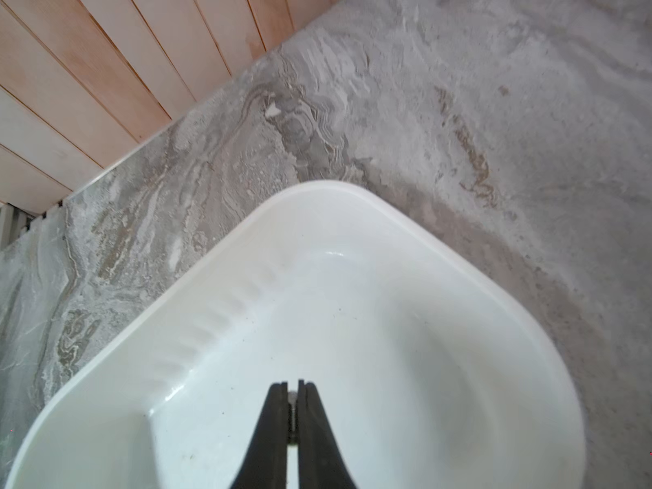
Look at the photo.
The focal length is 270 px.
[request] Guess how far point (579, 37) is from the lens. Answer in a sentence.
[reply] The depth of point (579, 37) is 10 inches.
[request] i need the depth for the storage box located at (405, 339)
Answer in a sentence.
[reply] The storage box located at (405, 339) sits 7 inches from the camera.
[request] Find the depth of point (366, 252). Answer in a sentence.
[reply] Point (366, 252) sits 7 inches from the camera.
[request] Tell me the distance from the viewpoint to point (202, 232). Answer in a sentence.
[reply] The camera is separated from point (202, 232) by 10 inches.
